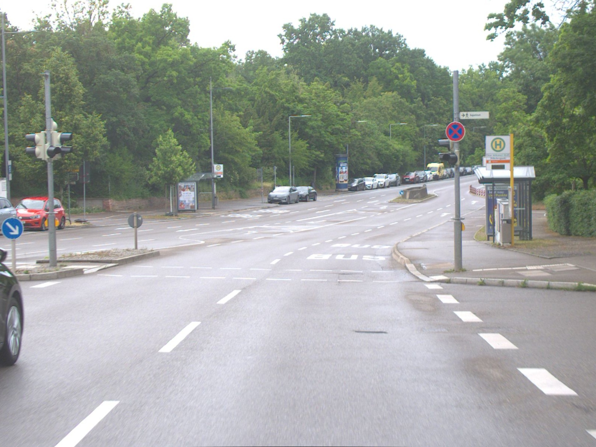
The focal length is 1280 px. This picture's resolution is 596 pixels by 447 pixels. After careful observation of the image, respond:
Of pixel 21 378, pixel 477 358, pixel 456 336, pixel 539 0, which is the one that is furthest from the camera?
pixel 539 0

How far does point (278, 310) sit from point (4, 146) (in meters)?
52.0

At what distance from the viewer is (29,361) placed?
12.0 metres

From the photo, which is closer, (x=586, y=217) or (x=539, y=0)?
(x=539, y=0)

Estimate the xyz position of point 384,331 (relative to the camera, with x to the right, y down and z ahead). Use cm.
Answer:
(102, 127, 1508)

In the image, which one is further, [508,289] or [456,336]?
[508,289]

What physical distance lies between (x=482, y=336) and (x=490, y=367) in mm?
2698

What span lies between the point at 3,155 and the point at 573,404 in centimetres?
6532

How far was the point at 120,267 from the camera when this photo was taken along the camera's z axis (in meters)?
28.3

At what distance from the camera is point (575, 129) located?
4262cm

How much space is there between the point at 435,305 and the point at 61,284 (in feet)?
25.4

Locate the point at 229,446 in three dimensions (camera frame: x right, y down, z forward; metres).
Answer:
(-0.43, 1.39, 8.00)

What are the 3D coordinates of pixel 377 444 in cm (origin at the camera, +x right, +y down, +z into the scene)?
(50, 139, 808)

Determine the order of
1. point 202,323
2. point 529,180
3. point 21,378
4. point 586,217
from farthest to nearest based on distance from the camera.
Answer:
point 586,217
point 529,180
point 202,323
point 21,378

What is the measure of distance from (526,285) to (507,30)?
18.4 metres

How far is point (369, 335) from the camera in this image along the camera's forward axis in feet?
48.3

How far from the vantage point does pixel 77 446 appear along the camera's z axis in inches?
314

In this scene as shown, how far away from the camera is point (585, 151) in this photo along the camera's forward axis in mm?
51881

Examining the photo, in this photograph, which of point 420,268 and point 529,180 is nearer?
point 420,268

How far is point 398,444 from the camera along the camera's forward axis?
8.24 m

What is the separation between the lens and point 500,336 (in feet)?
47.1

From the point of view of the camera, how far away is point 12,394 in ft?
33.3

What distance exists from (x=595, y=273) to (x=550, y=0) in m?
17.1
